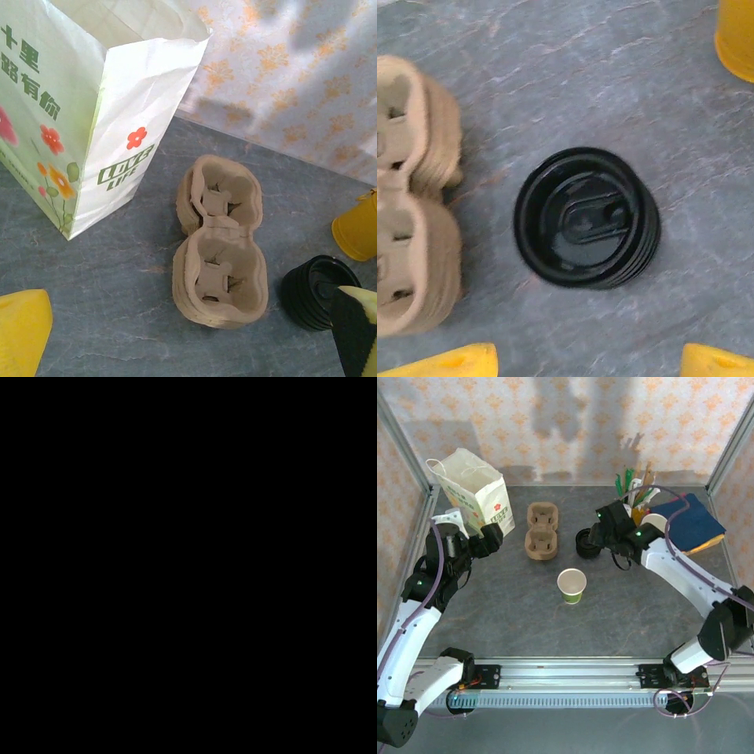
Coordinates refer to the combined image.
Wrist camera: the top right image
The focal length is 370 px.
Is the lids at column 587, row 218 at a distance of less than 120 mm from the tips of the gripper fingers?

no

